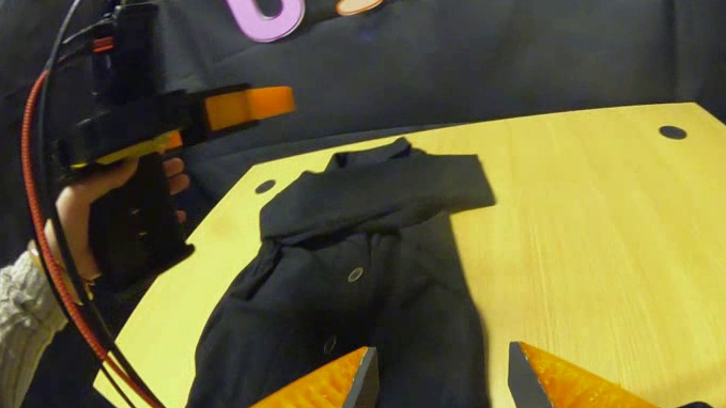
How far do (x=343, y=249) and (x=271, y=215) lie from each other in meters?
0.14

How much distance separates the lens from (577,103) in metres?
0.64

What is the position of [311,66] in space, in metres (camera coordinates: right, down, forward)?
(-0.144, -0.399, 0.842)

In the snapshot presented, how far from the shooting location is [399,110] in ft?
2.72

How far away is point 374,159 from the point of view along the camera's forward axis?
653 millimetres

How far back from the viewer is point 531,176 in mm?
463

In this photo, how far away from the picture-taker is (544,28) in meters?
0.58

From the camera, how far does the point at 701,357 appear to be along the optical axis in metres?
0.16

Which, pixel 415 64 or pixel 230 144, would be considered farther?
pixel 230 144

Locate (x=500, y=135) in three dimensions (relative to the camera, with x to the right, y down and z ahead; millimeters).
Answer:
(251, -151, 609)

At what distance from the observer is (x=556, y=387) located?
9.0 cm

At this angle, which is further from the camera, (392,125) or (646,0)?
(392,125)

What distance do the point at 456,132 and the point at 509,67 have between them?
0.22 meters

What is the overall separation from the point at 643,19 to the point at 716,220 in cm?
53.1

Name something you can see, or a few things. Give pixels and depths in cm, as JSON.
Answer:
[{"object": "yellow table", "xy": [661, 263], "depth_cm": 26.2}, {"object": "black garment", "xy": [371, 285], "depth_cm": 36.4}]

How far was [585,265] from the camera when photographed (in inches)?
11.86

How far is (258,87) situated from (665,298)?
103.2 cm

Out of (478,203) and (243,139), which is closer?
(478,203)
